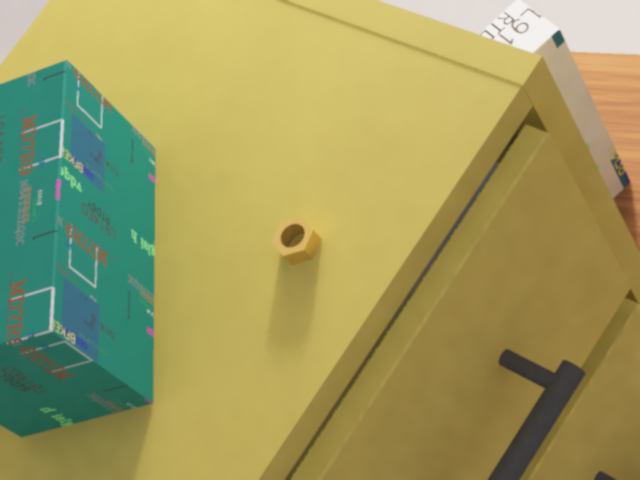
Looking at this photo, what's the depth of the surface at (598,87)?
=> 36.3 inches
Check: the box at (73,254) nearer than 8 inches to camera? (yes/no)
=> No
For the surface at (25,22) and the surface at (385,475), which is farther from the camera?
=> The surface at (25,22)
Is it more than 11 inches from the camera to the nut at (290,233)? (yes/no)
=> Yes
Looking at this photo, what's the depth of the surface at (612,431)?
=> 27.2 inches
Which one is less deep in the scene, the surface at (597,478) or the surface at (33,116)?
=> The surface at (33,116)
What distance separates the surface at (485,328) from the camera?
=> 21.7 inches
